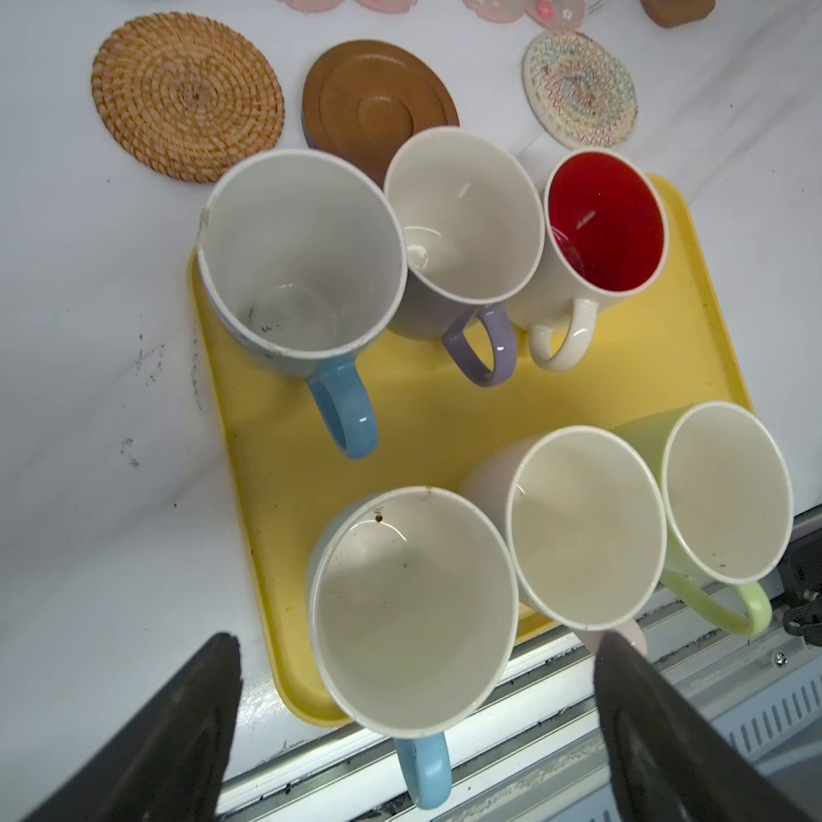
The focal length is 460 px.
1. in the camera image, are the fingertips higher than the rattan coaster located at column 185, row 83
No.
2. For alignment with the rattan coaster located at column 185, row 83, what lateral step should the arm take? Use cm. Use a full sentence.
The lateral move that lines the hand up with the rattan coaster located at column 185, row 83 is 13.9 cm left.
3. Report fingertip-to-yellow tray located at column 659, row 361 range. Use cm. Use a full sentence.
The yellow tray located at column 659, row 361 is located 33.4 cm from the end effector's fingertips.
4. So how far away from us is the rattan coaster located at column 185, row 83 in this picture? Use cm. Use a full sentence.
The camera is separated from the rattan coaster located at column 185, row 83 by 28.4 cm.
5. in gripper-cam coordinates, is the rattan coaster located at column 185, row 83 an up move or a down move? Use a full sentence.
In my own camera frame, to point at the rattan coaster located at column 185, row 83 I have to go up.
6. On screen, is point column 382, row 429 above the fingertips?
Yes.
